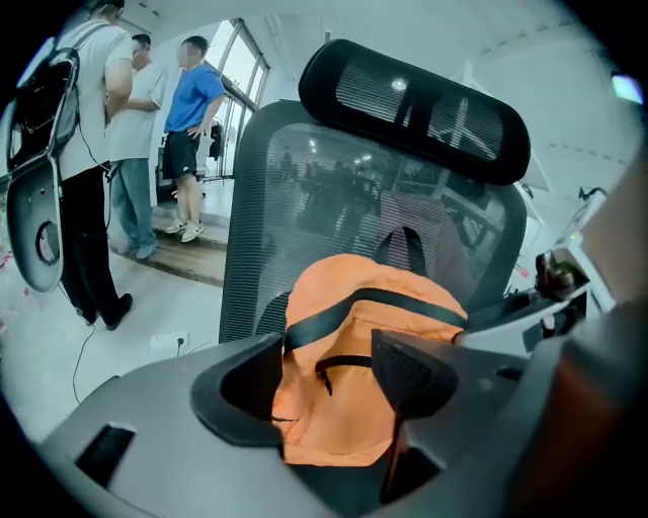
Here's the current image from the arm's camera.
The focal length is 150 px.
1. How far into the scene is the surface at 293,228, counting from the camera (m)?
0.195 m
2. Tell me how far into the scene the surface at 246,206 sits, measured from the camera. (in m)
0.194 m
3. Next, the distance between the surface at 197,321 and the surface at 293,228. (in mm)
1070 mm
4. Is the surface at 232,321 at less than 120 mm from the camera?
no
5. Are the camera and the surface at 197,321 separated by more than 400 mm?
yes
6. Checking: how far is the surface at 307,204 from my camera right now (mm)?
193 mm
